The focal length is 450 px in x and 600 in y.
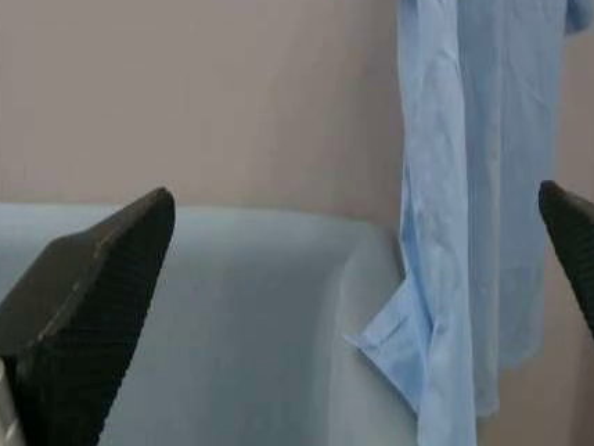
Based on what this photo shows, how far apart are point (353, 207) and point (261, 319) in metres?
0.22

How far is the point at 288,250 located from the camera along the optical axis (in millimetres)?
703

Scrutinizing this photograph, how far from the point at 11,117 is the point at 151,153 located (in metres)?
0.23

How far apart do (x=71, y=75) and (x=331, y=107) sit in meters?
0.42

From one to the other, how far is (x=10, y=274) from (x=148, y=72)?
31.5cm

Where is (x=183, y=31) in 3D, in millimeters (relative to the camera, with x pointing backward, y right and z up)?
(-730, -183, 233)

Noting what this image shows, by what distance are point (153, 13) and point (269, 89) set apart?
205 mm

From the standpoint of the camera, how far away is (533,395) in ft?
2.72

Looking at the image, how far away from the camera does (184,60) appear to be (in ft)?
2.42

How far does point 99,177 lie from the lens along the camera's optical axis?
0.76 metres

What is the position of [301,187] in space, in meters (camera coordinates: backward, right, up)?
(-0.773, 0.008, 0.046)

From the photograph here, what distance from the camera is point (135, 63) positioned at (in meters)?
0.73

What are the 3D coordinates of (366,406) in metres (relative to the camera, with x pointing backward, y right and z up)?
(-0.517, 0.080, -0.157)

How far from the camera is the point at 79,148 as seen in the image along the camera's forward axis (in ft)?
2.47

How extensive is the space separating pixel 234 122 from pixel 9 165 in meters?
0.37

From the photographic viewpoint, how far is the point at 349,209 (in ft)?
2.56

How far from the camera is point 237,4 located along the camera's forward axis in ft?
2.38

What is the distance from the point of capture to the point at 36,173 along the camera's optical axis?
757 millimetres
